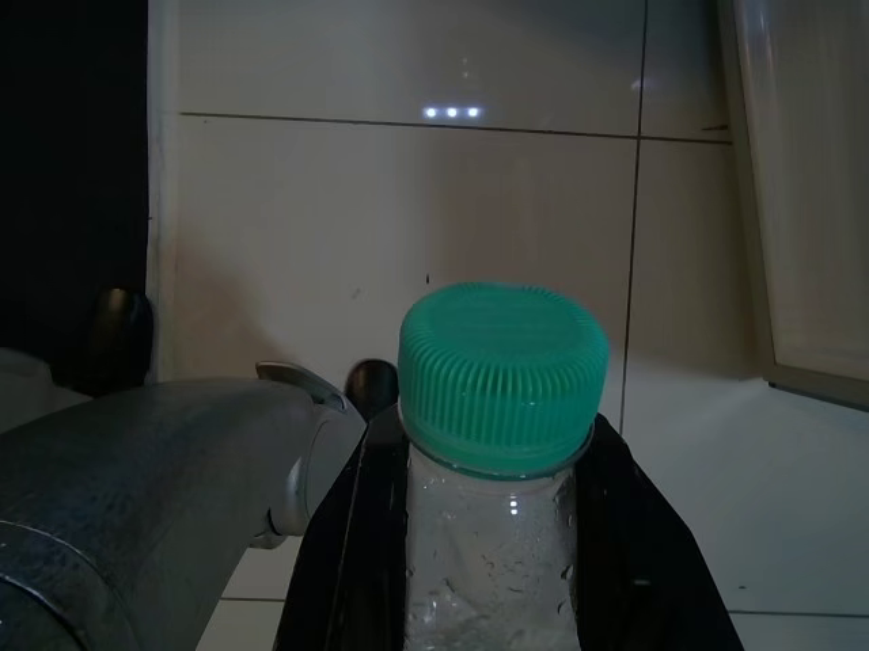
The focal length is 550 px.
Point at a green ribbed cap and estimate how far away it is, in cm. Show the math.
Pixel: (503, 362)
Endpoints: (398, 370), (601, 388)
Apparent size = √((601 − 398)² + (388 − 370)²) = 204 px
Real size ≈ 2.7 cm
Depth = focal length × real size ÷ apparent size = 550 × 2.7 ÷ 204 = 7.3 cm
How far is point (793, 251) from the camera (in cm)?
56.6
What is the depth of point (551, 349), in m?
0.07
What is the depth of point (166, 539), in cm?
15.9
